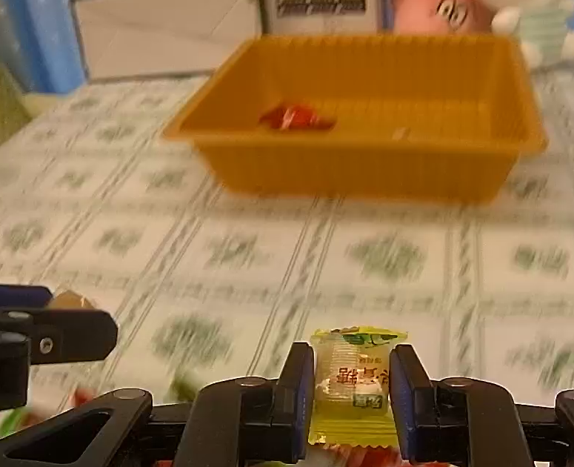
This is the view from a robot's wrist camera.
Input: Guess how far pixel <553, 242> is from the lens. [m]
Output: 0.339 meters
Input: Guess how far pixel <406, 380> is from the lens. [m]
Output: 0.107 meters
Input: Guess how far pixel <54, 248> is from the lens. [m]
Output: 0.417 meters
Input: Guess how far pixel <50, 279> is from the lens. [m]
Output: 0.384 meters
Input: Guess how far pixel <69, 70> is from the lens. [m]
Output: 1.360 meters
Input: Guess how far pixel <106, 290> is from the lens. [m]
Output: 0.366 meters
